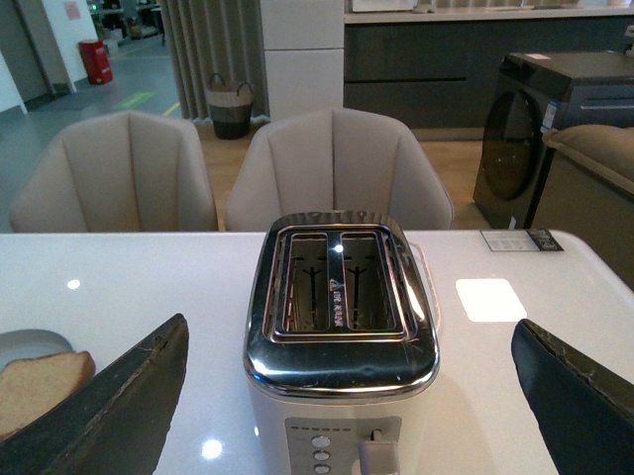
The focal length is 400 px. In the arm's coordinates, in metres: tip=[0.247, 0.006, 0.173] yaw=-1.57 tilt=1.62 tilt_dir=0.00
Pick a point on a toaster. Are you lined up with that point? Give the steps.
Toaster: at (343, 341)
Spot straight below the gripper: below the picture
Offset right in the picture ≈ 0.007 m
Offset up in the picture ≈ 0.151 m
Picture right, in the arm's axes = (cos(yaw), sin(yaw)) = (cos(-1.57), sin(-1.57)) = (0.001, -1.000)
Picture up, in the arm's axes = (-sin(yaw), cos(yaw)) = (1.000, 0.001)
Move = offset right * picture right + offset up * picture up = 0.007 * (0.001, -1.000) + 0.151 * (1.000, 0.001) = (0.151, -0.007) m
Target = tip + move = (0.247, 0.006) + (0.151, -0.007) = (0.398, -0.001) m
Length of the move = sqrt(0.151^2 + (-0.007)^2) = 0.151 m
Lined up (within 0.02 m)? 0.151 >= 0.02, so no
